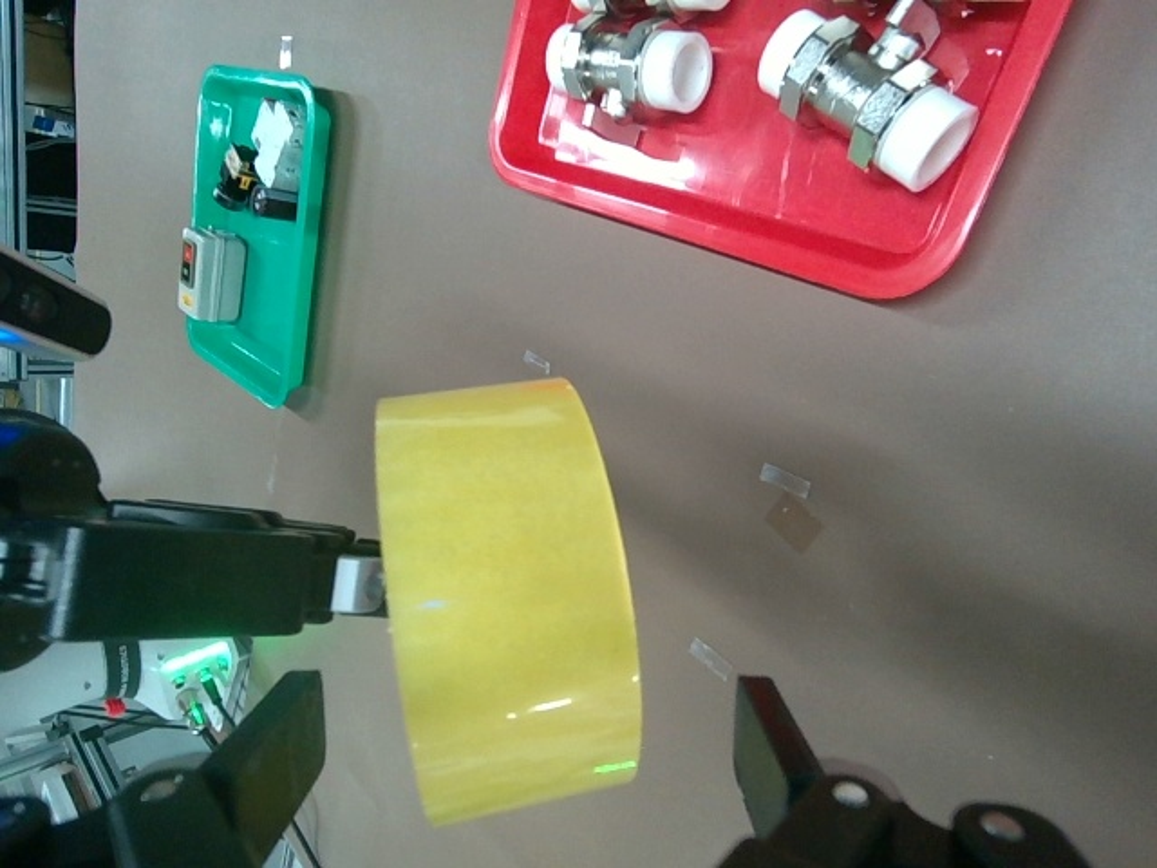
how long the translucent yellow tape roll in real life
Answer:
I'd say 12.1 cm.
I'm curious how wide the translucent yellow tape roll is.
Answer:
About 6.1 cm, judging by the image.
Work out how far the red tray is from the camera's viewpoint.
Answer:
41.1 cm, roughly.
